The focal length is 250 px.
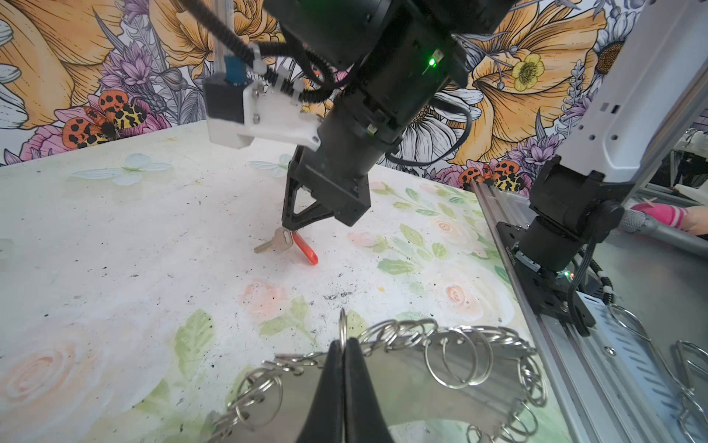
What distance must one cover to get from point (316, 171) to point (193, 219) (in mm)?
230

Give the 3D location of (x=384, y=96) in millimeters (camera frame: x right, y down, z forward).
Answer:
(28, -76, 173)

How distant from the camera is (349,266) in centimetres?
30.8

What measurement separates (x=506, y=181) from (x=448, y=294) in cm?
47.1

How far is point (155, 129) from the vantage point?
578 mm

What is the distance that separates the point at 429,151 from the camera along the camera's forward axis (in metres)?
0.656

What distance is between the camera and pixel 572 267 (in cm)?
37.4

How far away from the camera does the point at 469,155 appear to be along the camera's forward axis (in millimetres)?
634

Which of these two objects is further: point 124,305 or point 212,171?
point 212,171

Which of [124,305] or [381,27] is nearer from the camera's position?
[381,27]

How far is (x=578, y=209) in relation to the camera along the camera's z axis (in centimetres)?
29.6

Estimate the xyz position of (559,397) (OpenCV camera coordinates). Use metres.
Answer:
(0.194, 0.156, 0.225)

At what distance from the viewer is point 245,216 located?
0.353 metres

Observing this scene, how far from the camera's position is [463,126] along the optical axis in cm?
61.1

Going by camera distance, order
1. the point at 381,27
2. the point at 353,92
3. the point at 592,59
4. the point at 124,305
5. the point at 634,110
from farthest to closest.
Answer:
the point at 592,59, the point at 634,110, the point at 124,305, the point at 353,92, the point at 381,27

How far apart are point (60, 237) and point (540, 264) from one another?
588mm

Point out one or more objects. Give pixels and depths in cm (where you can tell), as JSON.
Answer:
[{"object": "keyring", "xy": [441, 368]}, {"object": "red cover", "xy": [306, 251], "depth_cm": 29.6}]

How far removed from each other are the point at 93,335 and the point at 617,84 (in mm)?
526
